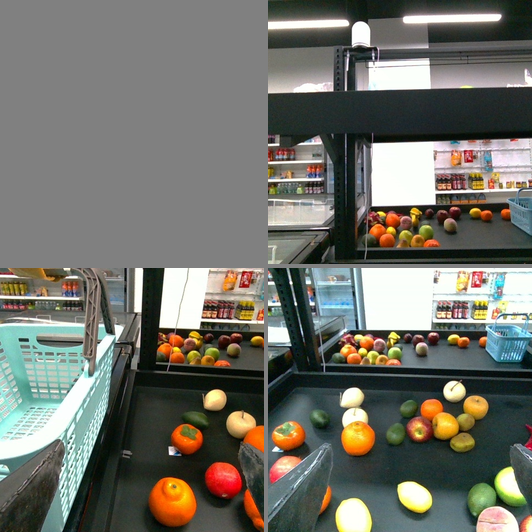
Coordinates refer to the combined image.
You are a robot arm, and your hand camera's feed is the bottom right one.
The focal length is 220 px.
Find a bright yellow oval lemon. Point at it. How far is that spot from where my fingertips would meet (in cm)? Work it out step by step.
Where the fingertips would meet: pixel (418, 451), depth ≈ 10.0 cm
Bright yellow oval lemon: pixel (414, 497), depth ≈ 49.2 cm
Ahead = object depth - fingertip depth = 49.2 - 10.0 = 39.2 cm
Right of the fingertips ≈ 2.0 cm
Down from the fingertips ≈ 19.0 cm
Distance = sqrt(ahead^2 + right^2 + down^2) = sqrt(39.2^2 + 2.0^2 + 19.0^2) = 43.6 cm
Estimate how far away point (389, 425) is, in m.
0.799
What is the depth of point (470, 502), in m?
0.488
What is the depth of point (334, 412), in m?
0.860
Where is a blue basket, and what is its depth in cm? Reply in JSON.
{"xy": [509, 342], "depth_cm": 148.6}
